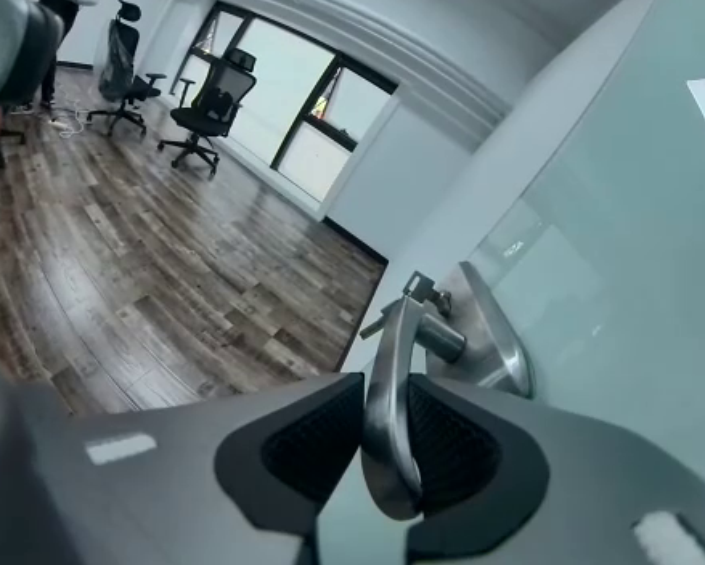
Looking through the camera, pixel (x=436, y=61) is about 1.49 metres away.
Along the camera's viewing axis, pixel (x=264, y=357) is 1.24 metres out.
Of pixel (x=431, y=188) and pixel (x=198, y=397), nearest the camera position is pixel (x=198, y=397).
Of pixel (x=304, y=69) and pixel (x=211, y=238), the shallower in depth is pixel (x=211, y=238).
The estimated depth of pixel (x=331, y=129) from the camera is 2.50 metres.
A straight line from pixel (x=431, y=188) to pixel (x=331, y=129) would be 1.37 metres long.
